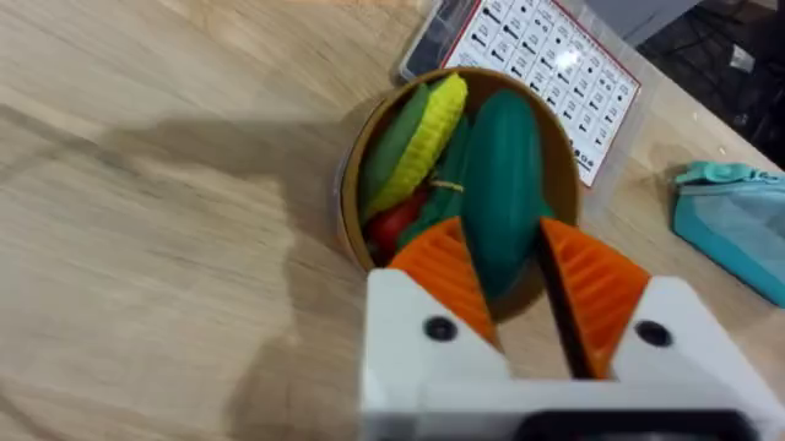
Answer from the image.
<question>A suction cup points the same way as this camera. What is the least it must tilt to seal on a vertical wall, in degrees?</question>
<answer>69</answer>
